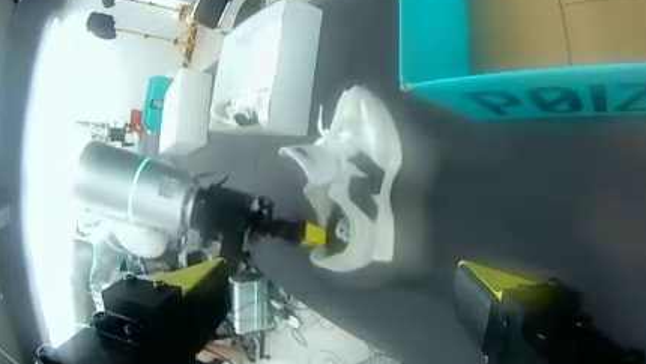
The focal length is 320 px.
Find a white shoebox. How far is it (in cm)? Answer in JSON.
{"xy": [284, 30], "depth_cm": 60.8}
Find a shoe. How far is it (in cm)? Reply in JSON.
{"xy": [350, 166], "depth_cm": 45.0}
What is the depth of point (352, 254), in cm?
43.9
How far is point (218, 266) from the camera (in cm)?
10.8
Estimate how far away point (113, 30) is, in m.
3.244
